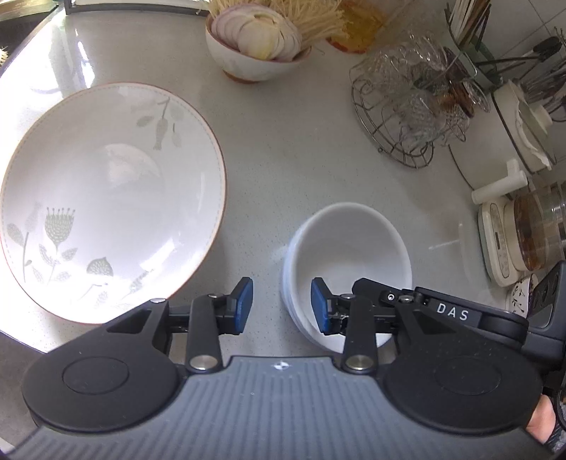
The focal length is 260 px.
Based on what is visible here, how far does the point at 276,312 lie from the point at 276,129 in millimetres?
186

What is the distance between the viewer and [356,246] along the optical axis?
0.213 meters

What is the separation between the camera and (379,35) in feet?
1.145

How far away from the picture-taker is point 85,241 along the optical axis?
0.161 meters

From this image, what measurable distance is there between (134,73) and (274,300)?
0.928 ft

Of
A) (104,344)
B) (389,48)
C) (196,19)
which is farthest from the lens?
(196,19)

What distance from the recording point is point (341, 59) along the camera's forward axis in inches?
14.29

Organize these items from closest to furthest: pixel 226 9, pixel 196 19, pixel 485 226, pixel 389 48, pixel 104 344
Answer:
pixel 104 344 < pixel 226 9 < pixel 389 48 < pixel 196 19 < pixel 485 226

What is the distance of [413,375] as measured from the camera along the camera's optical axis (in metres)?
0.050

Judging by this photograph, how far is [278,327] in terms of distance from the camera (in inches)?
8.63

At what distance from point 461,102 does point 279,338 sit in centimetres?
30.0

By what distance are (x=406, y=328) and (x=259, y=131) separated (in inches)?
9.43

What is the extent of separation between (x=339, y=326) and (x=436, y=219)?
1.022ft

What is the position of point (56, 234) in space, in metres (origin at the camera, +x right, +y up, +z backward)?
(-0.174, -0.009, -0.148)

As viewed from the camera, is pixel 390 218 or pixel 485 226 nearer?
pixel 390 218

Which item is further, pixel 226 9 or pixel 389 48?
pixel 389 48

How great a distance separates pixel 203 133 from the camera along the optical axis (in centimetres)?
18.3

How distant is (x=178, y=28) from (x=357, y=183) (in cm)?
31.4

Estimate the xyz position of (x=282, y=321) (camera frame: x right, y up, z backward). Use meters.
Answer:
(0.000, -0.087, -0.222)

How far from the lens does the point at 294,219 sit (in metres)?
0.253

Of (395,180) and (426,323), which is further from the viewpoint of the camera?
(395,180)

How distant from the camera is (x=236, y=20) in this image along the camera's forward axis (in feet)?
0.596

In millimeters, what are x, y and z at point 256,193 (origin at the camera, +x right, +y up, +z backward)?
(-24, 27, -245)
